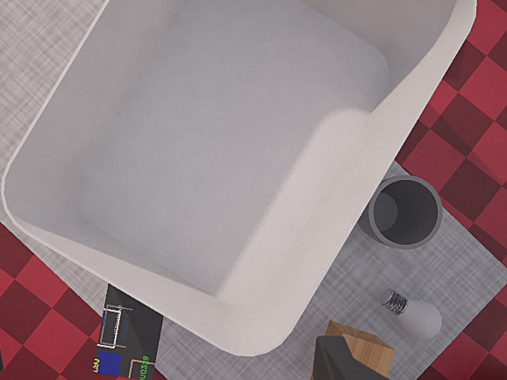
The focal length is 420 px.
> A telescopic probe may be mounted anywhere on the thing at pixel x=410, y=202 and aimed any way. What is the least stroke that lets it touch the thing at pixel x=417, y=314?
About 42mm.
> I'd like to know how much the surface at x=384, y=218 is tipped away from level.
About 0 deg.
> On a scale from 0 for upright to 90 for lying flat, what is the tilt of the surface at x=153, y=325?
About 90 deg.
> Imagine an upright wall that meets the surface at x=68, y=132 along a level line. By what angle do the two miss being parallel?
About 0 deg.
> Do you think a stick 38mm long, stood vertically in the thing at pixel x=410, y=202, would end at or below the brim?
Yes.
